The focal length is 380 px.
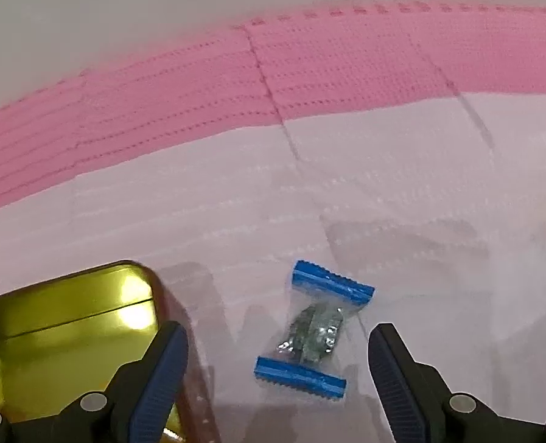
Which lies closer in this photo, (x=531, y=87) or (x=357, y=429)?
(x=357, y=429)

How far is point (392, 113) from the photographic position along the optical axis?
0.25m

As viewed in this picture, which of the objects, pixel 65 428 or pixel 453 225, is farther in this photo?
pixel 453 225

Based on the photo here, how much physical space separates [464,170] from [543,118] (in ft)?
0.38

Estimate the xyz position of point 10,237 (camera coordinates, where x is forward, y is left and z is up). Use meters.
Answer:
(0.226, 0.193, -0.010)

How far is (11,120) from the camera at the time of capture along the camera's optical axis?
0.979 ft

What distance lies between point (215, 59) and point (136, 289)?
221 mm

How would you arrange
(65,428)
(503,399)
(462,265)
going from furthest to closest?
(462,265), (503,399), (65,428)

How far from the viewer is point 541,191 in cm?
20.7

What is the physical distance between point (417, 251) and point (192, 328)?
128mm

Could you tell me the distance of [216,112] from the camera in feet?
0.87

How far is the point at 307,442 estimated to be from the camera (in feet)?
0.49

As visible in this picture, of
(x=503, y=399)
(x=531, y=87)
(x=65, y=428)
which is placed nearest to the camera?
(x=65, y=428)

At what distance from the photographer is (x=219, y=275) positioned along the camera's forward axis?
0.649 feet

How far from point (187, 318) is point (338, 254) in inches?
3.41

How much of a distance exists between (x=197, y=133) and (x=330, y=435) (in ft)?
0.68

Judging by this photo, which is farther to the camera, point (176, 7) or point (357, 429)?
point (176, 7)

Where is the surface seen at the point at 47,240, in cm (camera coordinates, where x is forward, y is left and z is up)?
(22.1, 15.3, -1.2)

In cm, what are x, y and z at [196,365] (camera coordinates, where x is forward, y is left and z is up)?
(17.3, 3.8, -7.1)

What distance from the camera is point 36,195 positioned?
0.24 m

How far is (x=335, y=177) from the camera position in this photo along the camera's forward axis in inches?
8.88

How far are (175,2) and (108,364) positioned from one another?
0.985 feet

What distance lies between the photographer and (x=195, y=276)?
19.9 cm
